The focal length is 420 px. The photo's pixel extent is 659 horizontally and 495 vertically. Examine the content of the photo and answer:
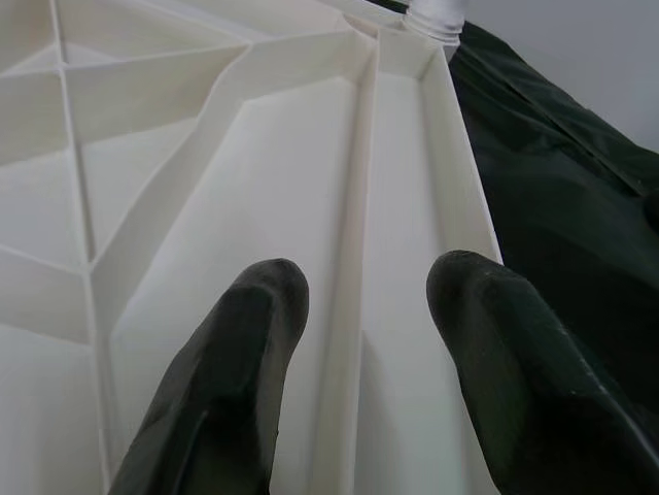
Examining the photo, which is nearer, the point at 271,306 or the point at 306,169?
the point at 271,306

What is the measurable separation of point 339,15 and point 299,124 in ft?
0.300

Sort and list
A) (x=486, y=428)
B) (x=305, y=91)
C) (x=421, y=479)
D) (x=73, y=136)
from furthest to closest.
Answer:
(x=305, y=91) > (x=73, y=136) > (x=421, y=479) > (x=486, y=428)

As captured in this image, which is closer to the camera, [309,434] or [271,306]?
[271,306]

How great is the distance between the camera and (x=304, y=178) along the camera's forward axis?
18.4cm

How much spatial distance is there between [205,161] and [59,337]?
0.090m

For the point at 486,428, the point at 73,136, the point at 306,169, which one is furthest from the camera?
the point at 306,169

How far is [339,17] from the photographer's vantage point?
256 millimetres

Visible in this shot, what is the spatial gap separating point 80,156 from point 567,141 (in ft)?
1.152

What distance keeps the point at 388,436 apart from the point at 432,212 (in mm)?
108

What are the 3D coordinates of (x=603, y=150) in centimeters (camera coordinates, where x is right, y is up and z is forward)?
(23.6, 8.1, 36.5)

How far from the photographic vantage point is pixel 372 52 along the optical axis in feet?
0.830

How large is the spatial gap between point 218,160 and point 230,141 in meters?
0.015

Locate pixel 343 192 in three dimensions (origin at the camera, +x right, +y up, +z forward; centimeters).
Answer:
(0.4, 2.2, 18.5)

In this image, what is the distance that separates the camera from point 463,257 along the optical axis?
92mm

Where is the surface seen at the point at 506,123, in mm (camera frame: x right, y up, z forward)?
(133, 92, 323)

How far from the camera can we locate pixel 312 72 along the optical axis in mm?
242

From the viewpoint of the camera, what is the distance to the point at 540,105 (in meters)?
0.386

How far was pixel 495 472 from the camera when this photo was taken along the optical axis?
0.068 metres

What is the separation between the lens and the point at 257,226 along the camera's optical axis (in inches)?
6.11

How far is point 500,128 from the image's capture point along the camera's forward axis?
1.013 ft

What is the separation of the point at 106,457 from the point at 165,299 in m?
0.046
